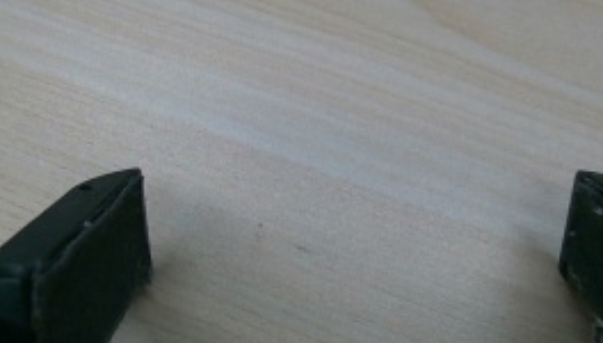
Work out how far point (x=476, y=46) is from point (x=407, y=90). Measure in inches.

About 1 inch.

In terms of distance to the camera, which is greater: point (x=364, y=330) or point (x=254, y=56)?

Point (x=254, y=56).

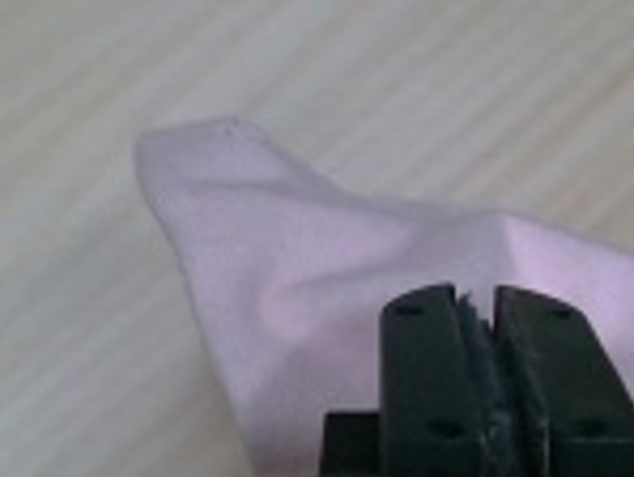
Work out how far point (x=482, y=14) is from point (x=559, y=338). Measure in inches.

About 6 inches.

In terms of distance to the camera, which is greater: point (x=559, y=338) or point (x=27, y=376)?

Point (x=27, y=376).

